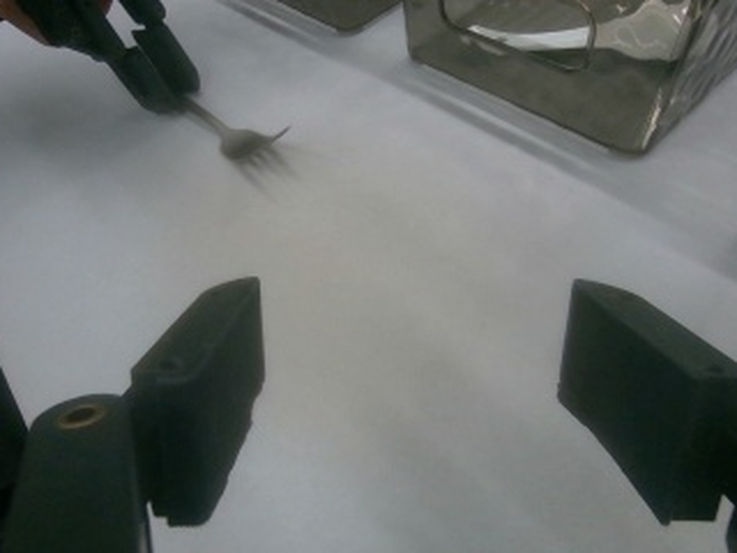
Of the spot at <1, 139> and the spot at <12, 245>, which sits deeper in the scene?
Answer:
the spot at <1, 139>
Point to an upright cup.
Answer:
I don't see the upright cup anywhere in the frame.
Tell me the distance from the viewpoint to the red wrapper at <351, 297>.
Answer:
I don't see a red wrapper.
Is there a fork in view? (Y/N)
Answer:
Y
